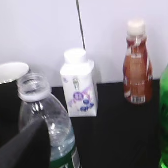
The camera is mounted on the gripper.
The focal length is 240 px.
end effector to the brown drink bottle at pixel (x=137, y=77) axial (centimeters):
30
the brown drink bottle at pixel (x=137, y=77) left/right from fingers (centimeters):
right 5
